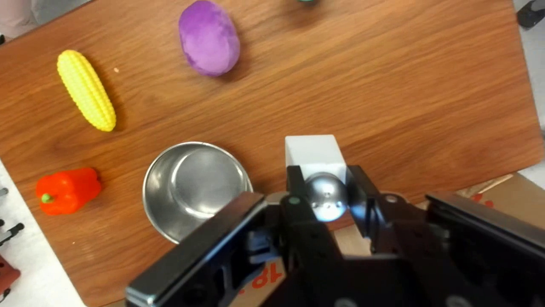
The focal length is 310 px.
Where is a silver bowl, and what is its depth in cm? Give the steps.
Position in the image: (196, 178)
Edges: (146, 214), (231, 154)
Size in the image = √((231 − 146)² + (214 − 154)²) = 104 px
Physical size ≈ 11.6 cm
Depth = focal length × physical size / size in the image = 310 × 11.6 / 104 = 34.6 cm
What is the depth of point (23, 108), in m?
0.375
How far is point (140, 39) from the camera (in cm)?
35.1
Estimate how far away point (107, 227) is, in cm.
40.7
